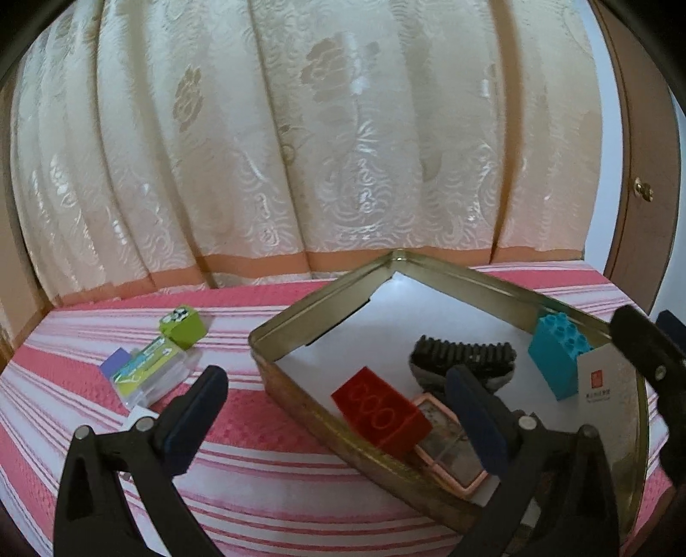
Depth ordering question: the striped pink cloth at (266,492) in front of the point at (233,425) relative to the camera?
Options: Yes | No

Yes

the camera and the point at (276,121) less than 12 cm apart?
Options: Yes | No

No

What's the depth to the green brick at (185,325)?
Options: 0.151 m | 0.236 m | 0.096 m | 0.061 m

0.236 m

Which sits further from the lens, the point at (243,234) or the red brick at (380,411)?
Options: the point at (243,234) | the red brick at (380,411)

the point at (243,234)

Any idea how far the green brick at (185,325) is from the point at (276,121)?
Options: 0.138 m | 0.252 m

0.252 m

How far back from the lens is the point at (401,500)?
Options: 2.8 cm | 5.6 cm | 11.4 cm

11.4 cm

